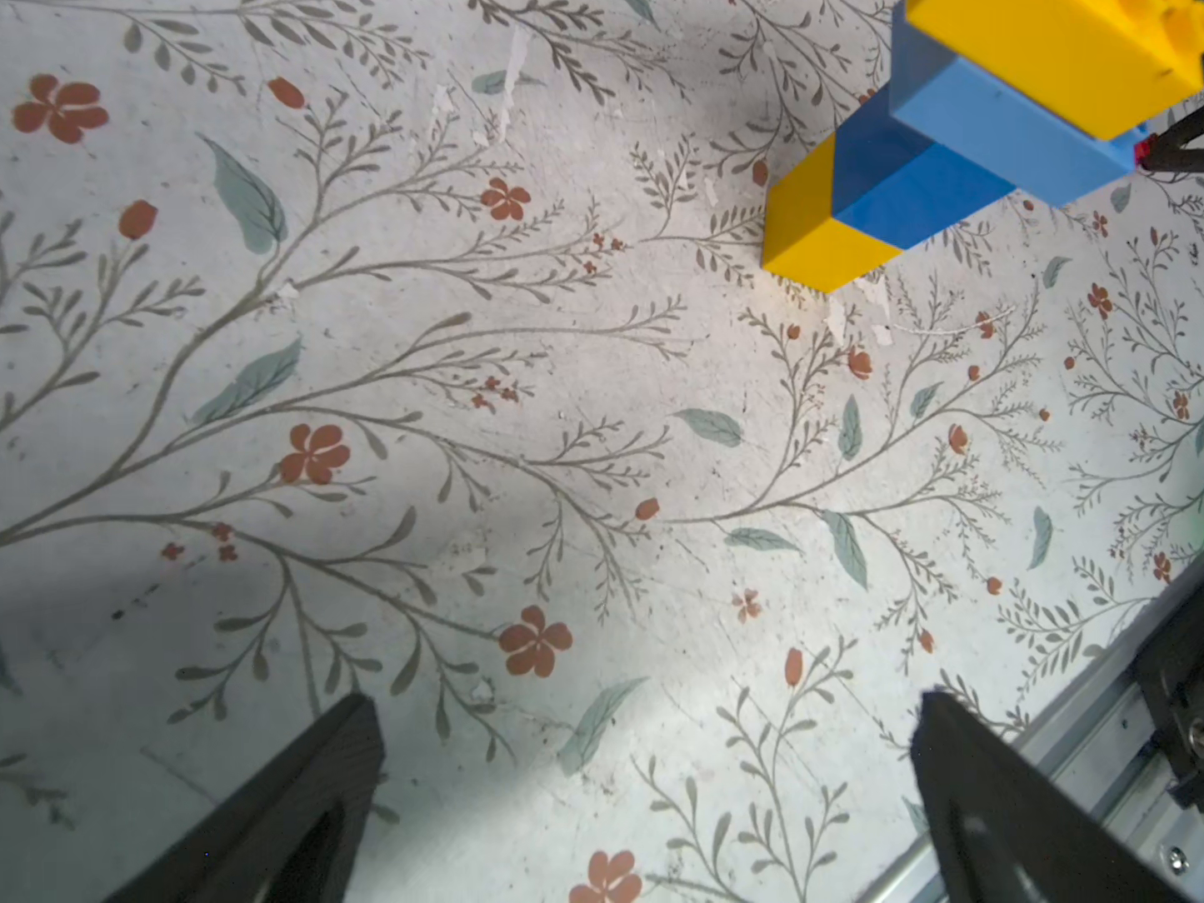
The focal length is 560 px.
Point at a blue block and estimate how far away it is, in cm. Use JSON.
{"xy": [951, 99], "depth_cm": 13.1}
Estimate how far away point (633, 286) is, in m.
0.188
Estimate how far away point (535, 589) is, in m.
0.157
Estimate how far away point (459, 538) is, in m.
0.152
